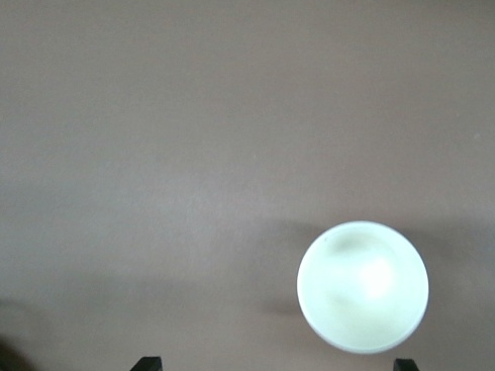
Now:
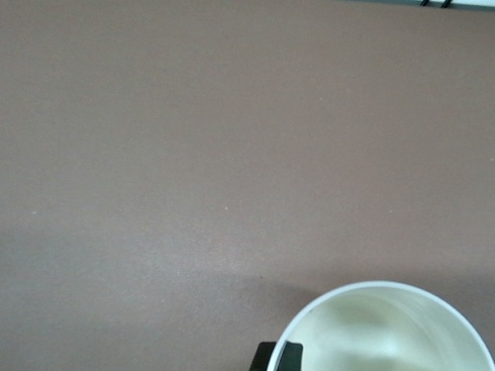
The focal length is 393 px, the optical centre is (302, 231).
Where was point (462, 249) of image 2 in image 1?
[431, 184]
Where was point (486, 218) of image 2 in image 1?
[451, 161]
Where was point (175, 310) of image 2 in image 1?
[220, 233]
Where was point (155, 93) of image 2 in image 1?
[194, 65]
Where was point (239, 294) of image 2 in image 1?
[266, 220]
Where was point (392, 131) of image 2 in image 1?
[381, 94]
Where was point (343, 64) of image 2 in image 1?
[343, 38]
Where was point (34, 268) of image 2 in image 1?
[113, 204]
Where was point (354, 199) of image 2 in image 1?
[351, 148]
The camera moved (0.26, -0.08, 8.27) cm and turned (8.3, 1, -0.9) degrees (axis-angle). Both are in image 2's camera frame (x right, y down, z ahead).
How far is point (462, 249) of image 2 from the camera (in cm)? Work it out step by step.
Same point in image 1: (431, 184)
Lens distortion: small
With the camera's turn undone = (431, 184) rotated by (-8.3, -1, 0.9) degrees = (423, 243)
Shift in x = 423 - 462 = -39 px
Pixels from centre = 423 - 302 = 121 px
Depth = (focal length * move right - pixels from centre * move ahead) / shift = (393 * 0.26 - 121 * 8.27) / (-39) = (102.18 - 1000.67) / (-39) = -898.49 / (-39) = 23.0 cm
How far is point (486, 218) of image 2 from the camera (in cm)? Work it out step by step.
Same point in image 1: (451, 161)
Lens distortion: small
With the camera's turn undone = (451, 161) rotated by (-8.3, -1, 0.9) degrees = (442, 221)
Shift in x = 442 - 486 = -44 px
Pixels from centre = 442 - 302 = 140 px
Depth = (focal length * move right - pixels from centre * move ahead) / shift = (393 * 0.26 - 140 * 8.27) / (-44) = (102.18 - 1157.8) / (-44) = -1055.62 / (-44) = 24.0 cm
